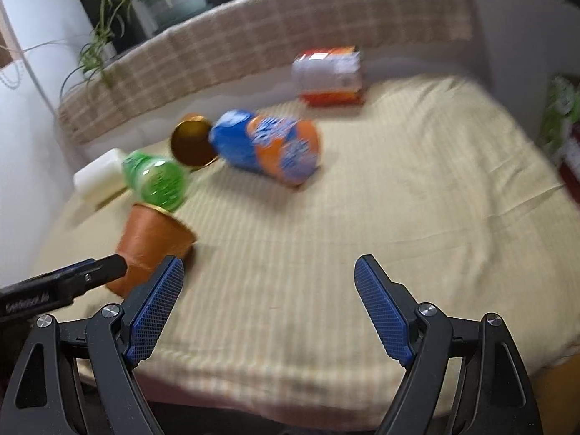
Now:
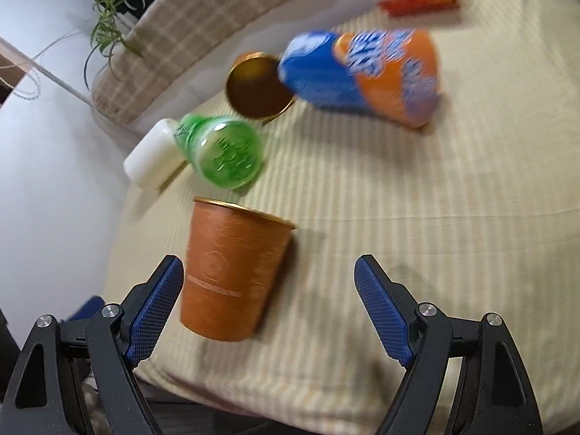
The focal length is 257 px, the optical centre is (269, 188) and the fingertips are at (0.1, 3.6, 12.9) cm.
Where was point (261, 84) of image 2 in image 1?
[196, 142]
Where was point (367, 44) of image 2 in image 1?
[268, 125]
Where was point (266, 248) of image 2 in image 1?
[175, 243]
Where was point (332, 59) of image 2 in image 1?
[244, 133]
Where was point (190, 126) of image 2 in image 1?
[137, 159]
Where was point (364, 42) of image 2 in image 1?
[267, 124]
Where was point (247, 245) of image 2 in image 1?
[164, 236]
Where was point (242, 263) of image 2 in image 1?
[157, 249]
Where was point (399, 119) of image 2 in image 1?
[281, 179]
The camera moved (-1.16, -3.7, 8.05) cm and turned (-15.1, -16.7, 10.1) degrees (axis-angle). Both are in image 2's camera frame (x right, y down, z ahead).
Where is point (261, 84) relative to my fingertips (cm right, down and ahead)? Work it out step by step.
Same point in image 1: (196, 142)
Lens distortion: small
Without the rotation = (196, 142) rotated by (15.1, 16.7, -10.1) degrees = (257, 78)
Disparity in y = 78 − 84 = -6 px, too small to triangulate
Depth ≈ 26.2 cm
Right of the camera ≈ -0.9 cm
Down from the camera ≈ -11.2 cm
Offset = (right, down, depth) − fingertips = (-0.9, -11.2, 26.2) − (0.1, 3.6, 12.9) = (-1.0, -14.8, 13.3) cm
Is that point where the fingertips would close? no
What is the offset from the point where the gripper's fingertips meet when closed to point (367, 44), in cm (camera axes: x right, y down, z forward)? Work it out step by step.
Same point in image 1: (268, 125)
Lens distortion: too large to triangulate
Depth ≈ 13.5 cm
Right of the camera ≈ 6.2 cm
Down from the camera ≈ -9.1 cm
Offset = (right, down, depth) − fingertips = (6.2, -9.1, 13.5) − (0.1, 3.6, 12.9) = (6.1, -12.7, 0.6) cm
Is that point where the fingertips would close? no
